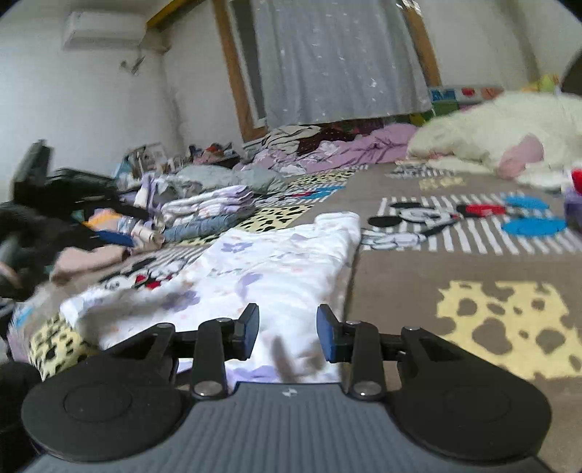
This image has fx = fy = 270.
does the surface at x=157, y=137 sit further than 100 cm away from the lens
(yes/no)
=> Yes.
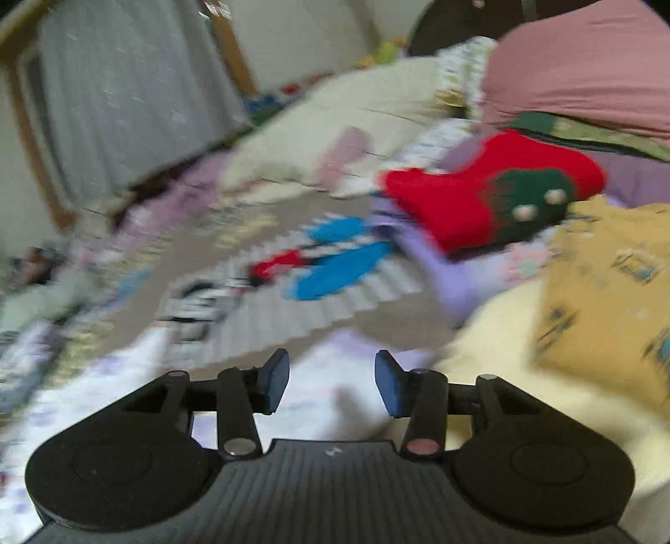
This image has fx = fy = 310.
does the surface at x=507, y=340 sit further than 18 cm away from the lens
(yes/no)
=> No.
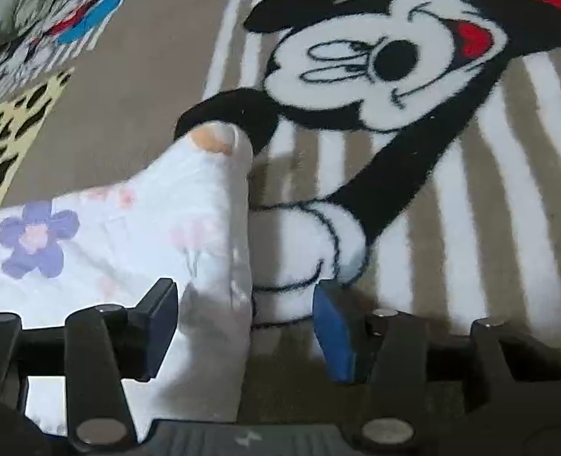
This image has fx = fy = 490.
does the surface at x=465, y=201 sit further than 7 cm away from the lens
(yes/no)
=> Yes.
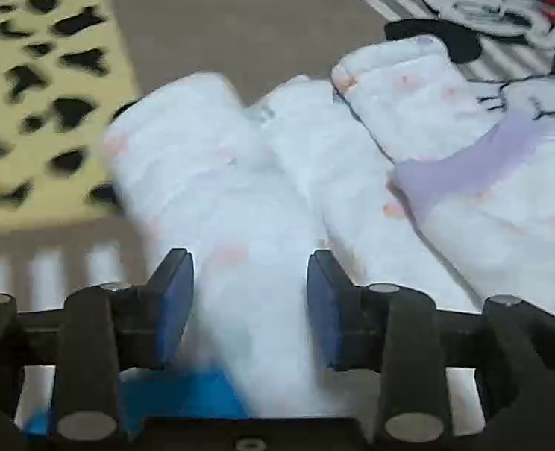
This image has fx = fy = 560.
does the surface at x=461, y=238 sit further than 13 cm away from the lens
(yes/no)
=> Yes.
